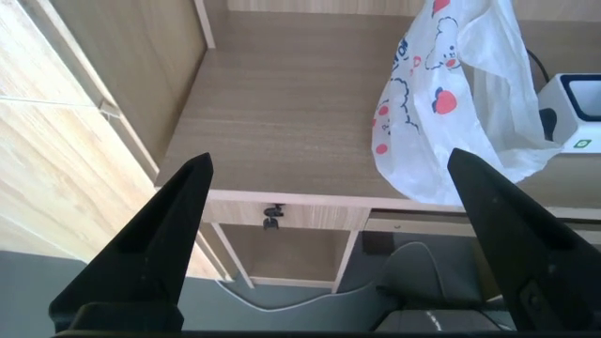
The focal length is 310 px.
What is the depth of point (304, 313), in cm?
100.7
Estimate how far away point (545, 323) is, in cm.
8.0
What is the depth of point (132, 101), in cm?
42.6
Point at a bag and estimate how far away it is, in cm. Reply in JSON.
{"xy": [451, 94], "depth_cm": 34.3}
